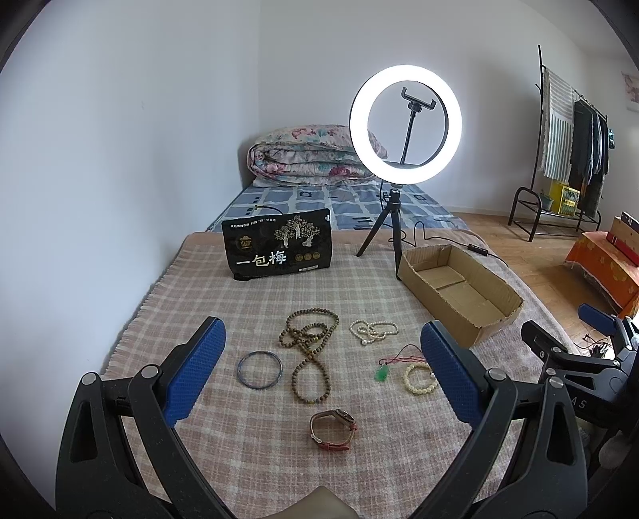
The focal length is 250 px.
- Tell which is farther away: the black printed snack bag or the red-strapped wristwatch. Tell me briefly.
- I think the black printed snack bag.
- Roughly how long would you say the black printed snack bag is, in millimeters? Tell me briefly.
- That's around 235 millimeters.
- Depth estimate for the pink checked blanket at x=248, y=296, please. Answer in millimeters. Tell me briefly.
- Somewhere near 492 millimeters.
